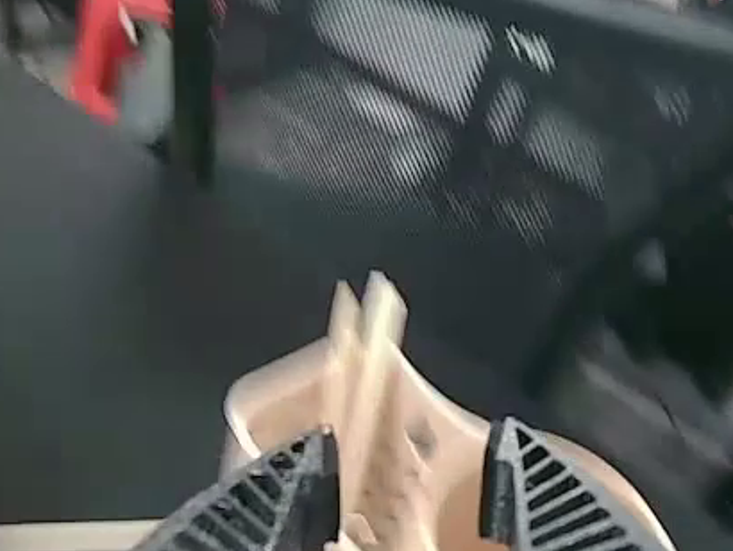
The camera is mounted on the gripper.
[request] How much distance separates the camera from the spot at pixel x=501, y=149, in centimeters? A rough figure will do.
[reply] 58 centimeters.
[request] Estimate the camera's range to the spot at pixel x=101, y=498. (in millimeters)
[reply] 388 millimeters.
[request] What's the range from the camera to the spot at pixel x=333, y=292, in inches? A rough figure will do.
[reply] 21 inches.
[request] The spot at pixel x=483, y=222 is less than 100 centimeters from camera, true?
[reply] Yes.
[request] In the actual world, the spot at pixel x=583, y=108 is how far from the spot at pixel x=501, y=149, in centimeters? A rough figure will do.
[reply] 7 centimeters.
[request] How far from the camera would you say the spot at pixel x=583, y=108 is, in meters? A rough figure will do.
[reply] 0.54 meters.
